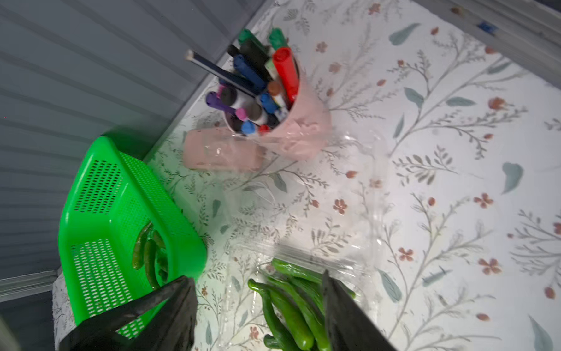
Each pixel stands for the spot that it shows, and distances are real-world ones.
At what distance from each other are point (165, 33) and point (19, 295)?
2.742 ft

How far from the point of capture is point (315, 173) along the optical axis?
11.67 inches

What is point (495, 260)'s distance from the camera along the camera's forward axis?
212 mm

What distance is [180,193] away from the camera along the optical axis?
41.4 cm

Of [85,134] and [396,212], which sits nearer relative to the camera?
[396,212]

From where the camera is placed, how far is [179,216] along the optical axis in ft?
1.21

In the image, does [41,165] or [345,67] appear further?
[41,165]

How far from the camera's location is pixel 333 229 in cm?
27.8

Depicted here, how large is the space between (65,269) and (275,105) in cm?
53.3

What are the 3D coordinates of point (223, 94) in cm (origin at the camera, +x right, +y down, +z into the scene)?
(-5.5, -7.1, 19.4)

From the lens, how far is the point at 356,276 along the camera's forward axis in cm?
26.0

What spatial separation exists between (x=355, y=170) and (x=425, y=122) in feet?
0.28

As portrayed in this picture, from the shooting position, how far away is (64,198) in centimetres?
49.1

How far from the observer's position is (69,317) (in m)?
0.56

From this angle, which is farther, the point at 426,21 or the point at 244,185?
the point at 244,185

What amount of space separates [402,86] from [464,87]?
55 mm

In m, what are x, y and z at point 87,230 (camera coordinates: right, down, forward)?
(-0.458, 0.121, 0.467)

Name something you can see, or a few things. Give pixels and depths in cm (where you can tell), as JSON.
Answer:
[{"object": "open clear container", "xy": [345, 265]}, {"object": "pink block", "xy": [225, 150], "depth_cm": 33.5}]
